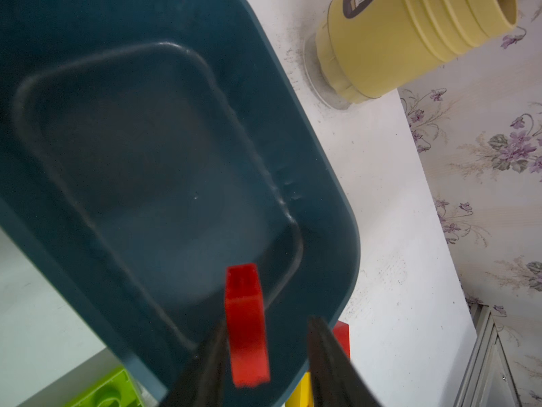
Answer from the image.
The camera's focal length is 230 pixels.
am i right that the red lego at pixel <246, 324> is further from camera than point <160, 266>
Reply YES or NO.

NO.

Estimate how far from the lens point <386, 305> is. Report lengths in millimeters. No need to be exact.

309 mm.

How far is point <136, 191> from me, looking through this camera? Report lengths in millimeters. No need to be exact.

159 mm.

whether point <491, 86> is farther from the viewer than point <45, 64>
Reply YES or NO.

YES.

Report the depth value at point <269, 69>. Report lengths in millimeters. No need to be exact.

163 mm.

